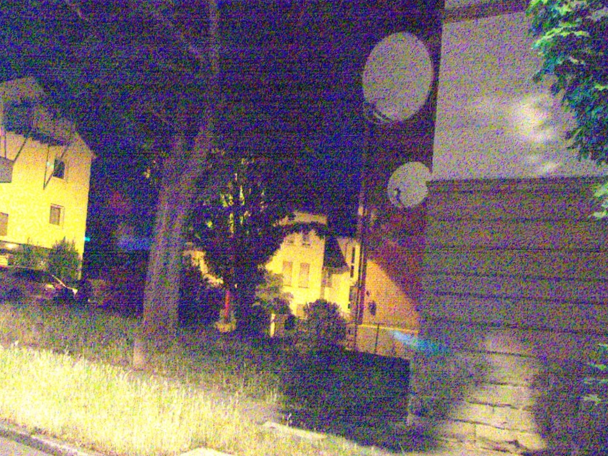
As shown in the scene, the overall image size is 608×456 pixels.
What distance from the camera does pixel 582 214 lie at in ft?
23.4

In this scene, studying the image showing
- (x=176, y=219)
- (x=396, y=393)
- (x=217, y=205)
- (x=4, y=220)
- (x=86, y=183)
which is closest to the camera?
(x=396, y=393)

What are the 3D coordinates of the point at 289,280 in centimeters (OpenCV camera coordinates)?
(-107, 349, 4199)

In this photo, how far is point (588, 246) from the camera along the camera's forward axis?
7.07m

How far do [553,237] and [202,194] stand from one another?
697cm

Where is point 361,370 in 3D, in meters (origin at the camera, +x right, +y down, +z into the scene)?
(1.13, 2.80, 12.54)

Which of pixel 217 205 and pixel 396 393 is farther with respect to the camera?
pixel 217 205

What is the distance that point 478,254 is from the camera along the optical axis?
746cm

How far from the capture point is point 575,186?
719 cm

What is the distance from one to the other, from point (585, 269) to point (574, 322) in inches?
21.6

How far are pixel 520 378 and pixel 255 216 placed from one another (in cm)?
1726

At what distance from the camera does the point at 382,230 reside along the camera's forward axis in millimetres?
22565

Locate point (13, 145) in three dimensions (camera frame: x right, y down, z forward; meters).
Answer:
(-15.66, -4.38, 31.55)

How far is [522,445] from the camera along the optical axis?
22.8ft

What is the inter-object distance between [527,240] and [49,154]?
32.1 metres

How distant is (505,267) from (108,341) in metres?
7.04

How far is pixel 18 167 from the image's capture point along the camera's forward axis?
3192 cm

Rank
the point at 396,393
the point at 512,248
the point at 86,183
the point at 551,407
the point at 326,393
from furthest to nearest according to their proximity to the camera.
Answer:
the point at 86,183 → the point at 396,393 → the point at 326,393 → the point at 512,248 → the point at 551,407

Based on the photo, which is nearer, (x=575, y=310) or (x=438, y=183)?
(x=575, y=310)

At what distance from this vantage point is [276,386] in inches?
365

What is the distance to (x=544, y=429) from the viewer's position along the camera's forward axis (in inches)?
271

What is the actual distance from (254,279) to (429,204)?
14.6 metres

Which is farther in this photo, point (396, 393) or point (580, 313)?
point (396, 393)
